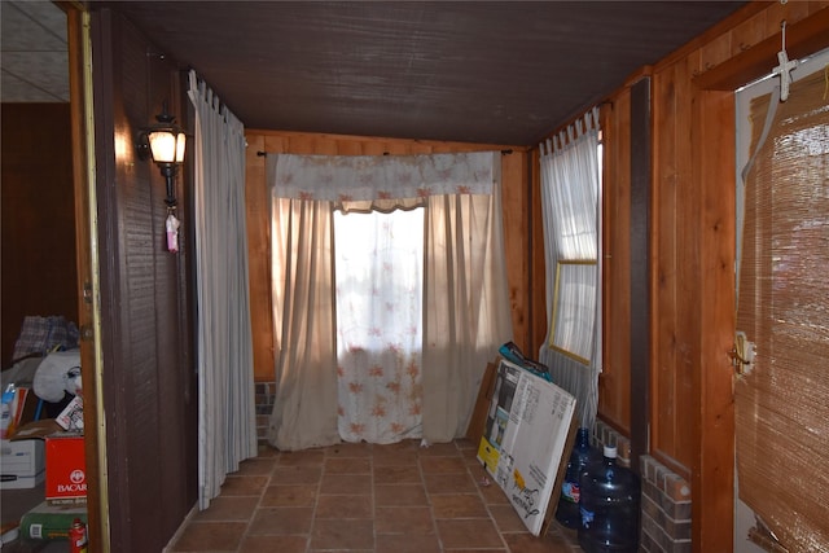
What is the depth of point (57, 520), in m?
2.66
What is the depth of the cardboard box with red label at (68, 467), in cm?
277.0
